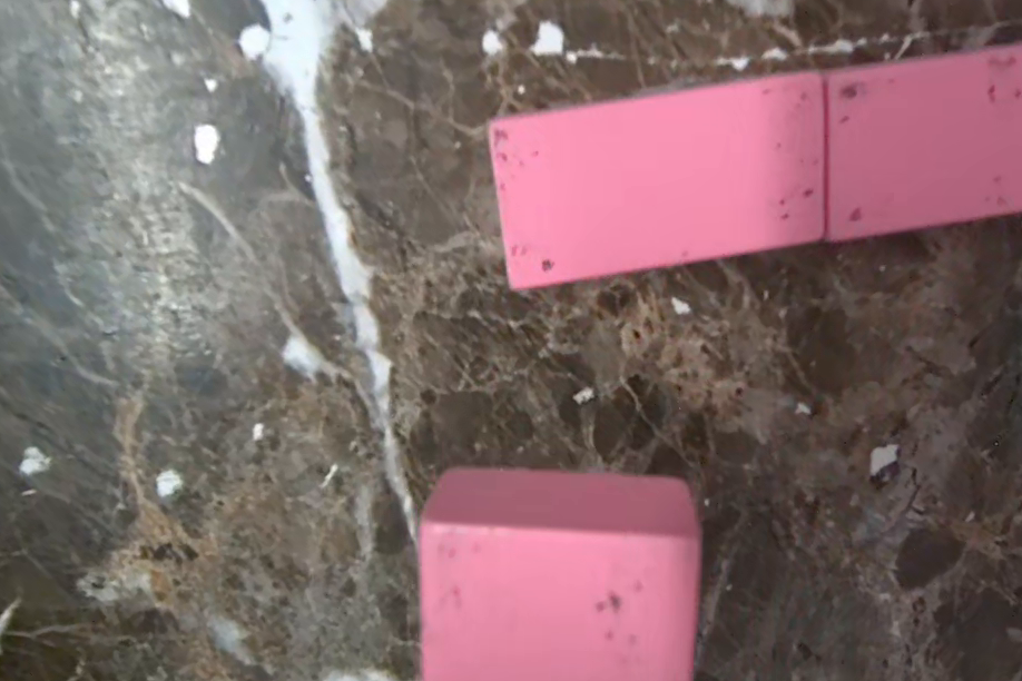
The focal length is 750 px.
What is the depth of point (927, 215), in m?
0.14
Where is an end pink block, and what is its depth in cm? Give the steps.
Pixel: (666, 179)
Edges: (499, 205), (824, 155)
Size in pixels = sqrt((824 - 499)^2 + (205 - 155)^2) = 329 px
Actual size: about 6.0 cm
Depth = focal length * actual size / size in pixels = 750 * 6.0 / 329 = 13.7 cm
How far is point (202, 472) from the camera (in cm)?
15.8
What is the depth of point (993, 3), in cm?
14.5
